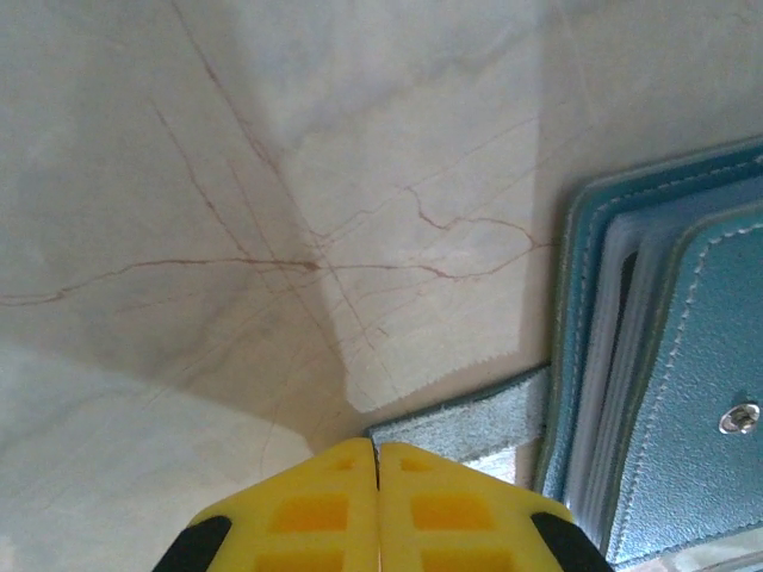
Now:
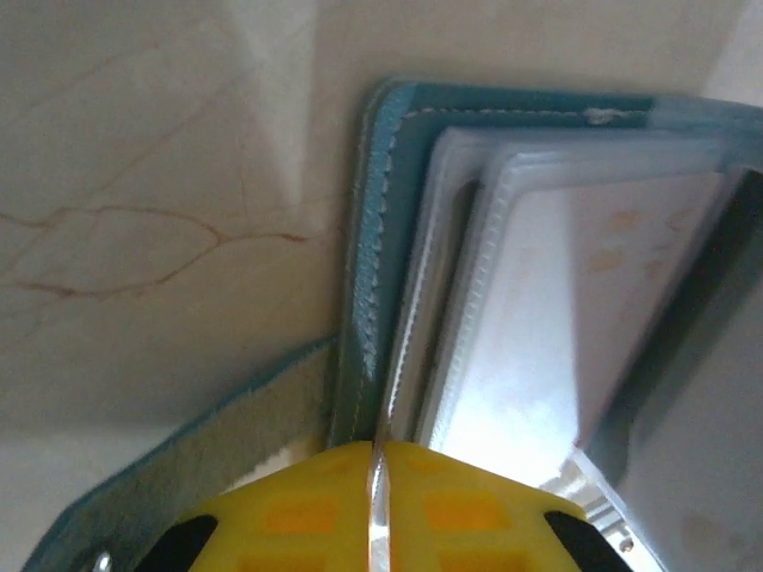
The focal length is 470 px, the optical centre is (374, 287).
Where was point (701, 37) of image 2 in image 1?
out of view
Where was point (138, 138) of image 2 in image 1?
[511, 174]
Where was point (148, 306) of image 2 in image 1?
[478, 289]
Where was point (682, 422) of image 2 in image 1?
out of view
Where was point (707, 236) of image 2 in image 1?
out of view
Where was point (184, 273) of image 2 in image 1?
[506, 268]
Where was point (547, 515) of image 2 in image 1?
on the gripper
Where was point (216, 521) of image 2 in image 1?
on the gripper
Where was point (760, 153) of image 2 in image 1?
out of view
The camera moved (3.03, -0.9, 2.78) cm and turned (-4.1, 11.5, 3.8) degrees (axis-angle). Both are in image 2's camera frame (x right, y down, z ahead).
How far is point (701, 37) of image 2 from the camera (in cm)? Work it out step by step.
Match in image 1: out of view, so can't triangulate
Estimated depth ≈ 8.4 cm
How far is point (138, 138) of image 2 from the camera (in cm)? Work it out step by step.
Match in image 1: (511, 174)
Lens distortion: small
With the camera's turn undone = (511, 174) rotated by (4.1, -11.5, -3.8) degrees = (406, 137)
Shift in x = 406 - 138 = 268 px
Pixels from centre = 406 - 374 = 32 px
Depth = (focal length × move right - pixels from centre × move ahead) / shift = (470 × 3.03 - 32 × 2.78) / 268 = (1424.1 - 88.96) / 268 = 1335.14 / 268 = 5.0 cm
